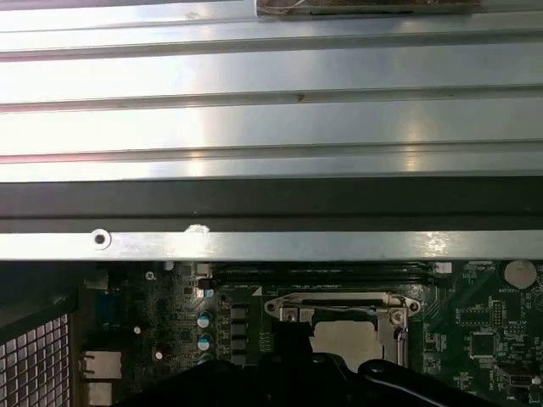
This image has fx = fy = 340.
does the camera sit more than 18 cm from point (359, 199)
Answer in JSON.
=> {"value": false}
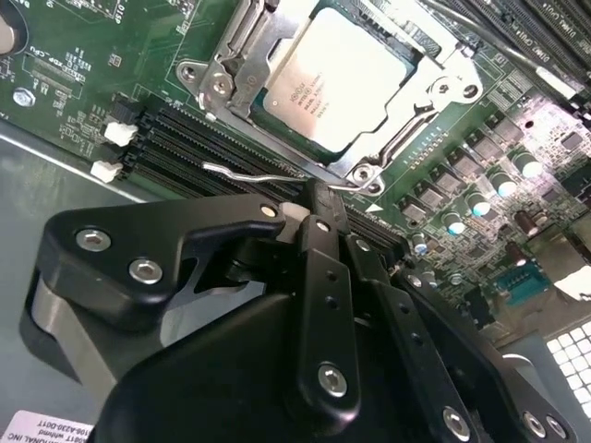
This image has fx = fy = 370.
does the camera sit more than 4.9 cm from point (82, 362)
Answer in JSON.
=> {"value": true}
